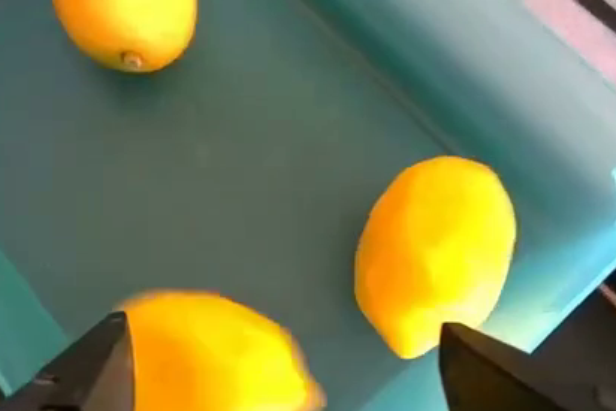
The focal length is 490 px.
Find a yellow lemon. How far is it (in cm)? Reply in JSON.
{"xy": [133, 35], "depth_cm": 18.4}
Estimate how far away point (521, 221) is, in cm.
20.2
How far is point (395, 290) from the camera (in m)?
0.165
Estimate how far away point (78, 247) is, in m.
0.203
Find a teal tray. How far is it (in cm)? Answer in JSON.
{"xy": [69, 184], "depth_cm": 21.1}
